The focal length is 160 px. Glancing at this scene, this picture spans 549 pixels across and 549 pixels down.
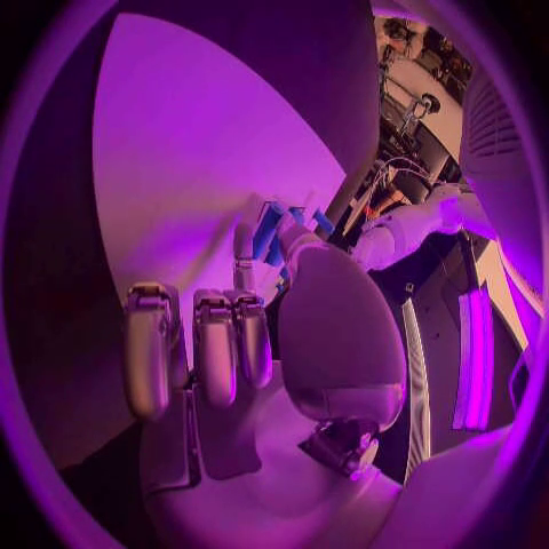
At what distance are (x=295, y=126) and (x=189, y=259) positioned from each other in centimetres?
12.6

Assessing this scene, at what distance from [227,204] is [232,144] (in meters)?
0.038

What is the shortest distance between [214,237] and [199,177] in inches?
1.90

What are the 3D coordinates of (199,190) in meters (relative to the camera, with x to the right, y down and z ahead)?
(-0.045, -0.042, 0.086)

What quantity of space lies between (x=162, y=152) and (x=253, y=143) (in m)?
0.061

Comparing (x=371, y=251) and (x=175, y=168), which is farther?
(x=371, y=251)

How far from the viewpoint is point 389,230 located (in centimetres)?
35.1

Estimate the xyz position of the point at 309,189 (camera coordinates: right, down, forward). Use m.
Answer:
(0.055, -0.096, 0.202)

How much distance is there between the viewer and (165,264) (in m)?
0.097

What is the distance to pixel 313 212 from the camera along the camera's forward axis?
27.8 centimetres

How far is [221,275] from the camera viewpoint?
6.56 inches

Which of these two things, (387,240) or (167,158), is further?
(387,240)

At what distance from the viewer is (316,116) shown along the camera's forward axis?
115 millimetres

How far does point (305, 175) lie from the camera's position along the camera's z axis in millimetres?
173

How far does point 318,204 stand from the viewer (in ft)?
0.889

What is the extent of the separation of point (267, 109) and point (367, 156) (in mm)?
464

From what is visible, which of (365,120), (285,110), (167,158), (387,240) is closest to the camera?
(167,158)

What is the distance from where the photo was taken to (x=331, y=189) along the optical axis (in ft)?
0.905

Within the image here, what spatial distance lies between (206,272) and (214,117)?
109mm

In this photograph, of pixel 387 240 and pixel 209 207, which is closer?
pixel 209 207

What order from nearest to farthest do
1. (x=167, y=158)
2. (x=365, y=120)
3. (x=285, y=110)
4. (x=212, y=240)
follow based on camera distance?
(x=167, y=158) < (x=285, y=110) < (x=212, y=240) < (x=365, y=120)

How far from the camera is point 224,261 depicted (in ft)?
0.514

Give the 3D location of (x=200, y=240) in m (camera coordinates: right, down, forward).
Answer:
(-0.055, -0.021, 0.114)
